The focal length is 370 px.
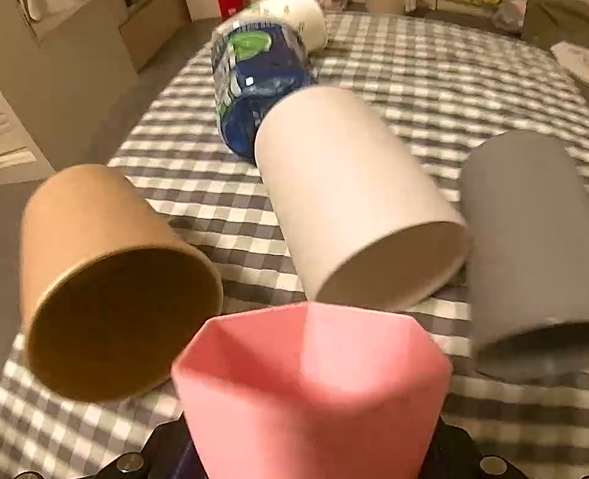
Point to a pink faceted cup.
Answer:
(312,433)

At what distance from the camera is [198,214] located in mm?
220

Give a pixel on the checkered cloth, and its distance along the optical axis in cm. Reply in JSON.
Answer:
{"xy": [434, 69], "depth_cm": 29.3}

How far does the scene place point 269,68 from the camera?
0.639 feet

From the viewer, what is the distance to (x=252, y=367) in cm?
9.2

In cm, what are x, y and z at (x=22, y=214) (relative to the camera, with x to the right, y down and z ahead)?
(-92.7, -12.3, 103.4)

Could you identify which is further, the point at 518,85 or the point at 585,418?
the point at 518,85

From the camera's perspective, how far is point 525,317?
0.340 feet

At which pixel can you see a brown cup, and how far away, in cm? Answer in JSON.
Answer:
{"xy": [113, 287], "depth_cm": 19.1}

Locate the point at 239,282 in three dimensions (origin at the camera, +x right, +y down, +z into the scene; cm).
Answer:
(-2.8, 2.2, 19.0)

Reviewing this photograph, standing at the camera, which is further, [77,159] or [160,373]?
[77,159]

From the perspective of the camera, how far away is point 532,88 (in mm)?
273

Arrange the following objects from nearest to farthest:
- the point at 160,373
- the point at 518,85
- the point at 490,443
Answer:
the point at 490,443, the point at 160,373, the point at 518,85

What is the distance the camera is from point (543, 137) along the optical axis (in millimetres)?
142

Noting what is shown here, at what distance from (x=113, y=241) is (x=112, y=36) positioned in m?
1.507

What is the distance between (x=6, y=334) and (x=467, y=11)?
2.280 m

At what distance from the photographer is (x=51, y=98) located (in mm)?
975

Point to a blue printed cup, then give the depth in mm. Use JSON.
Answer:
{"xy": [258, 75], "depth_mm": 191}

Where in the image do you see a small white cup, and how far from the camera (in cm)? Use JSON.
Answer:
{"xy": [294, 14], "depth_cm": 26.9}

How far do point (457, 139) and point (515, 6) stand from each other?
1741 mm

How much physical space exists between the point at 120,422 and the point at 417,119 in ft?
0.866

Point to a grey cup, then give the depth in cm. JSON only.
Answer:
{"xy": [537, 245], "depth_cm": 11.4}

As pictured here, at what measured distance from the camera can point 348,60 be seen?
1.013 feet
